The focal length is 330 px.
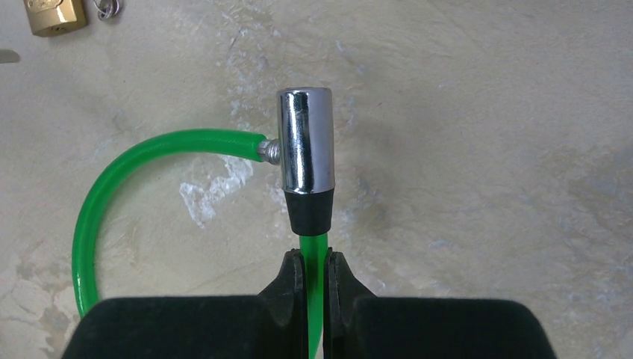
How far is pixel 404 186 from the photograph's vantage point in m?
0.19

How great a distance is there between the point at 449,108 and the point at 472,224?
0.07 metres

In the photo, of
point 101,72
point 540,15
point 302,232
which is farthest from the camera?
point 101,72

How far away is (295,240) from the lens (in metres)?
0.21

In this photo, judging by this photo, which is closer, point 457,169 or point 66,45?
point 457,169

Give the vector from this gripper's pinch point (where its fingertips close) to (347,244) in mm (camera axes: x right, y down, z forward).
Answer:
(18, 1, 54)

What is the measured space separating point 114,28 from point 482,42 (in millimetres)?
225

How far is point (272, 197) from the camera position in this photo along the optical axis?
0.20 m

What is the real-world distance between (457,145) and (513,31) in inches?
2.50

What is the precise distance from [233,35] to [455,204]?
165mm

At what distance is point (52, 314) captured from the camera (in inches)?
10.05

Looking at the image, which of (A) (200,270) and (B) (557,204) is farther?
(A) (200,270)

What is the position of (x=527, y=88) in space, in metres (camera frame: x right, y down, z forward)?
(0.108, -0.050, 0.169)

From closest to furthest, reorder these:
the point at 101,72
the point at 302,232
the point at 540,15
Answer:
1. the point at 302,232
2. the point at 540,15
3. the point at 101,72

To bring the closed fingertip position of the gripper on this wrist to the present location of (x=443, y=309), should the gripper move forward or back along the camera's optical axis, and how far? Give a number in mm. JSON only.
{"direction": "back", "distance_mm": 113}

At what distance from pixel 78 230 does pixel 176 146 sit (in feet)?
0.39

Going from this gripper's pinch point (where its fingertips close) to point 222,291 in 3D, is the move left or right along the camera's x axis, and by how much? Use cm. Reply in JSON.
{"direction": "left", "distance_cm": 6.6}

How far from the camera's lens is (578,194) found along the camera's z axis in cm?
17.1

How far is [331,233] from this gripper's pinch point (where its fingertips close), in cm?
5.6

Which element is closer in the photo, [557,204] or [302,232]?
[302,232]

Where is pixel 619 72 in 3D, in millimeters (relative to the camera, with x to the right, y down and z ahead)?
(149, -55, 160)

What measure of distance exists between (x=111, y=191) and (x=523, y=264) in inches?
10.40

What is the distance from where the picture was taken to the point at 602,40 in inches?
6.28

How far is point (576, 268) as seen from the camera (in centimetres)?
17.7

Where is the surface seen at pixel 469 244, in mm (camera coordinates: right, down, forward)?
(85, 35, 186)

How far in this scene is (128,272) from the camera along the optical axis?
0.773 ft

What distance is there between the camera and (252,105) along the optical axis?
7.82 inches
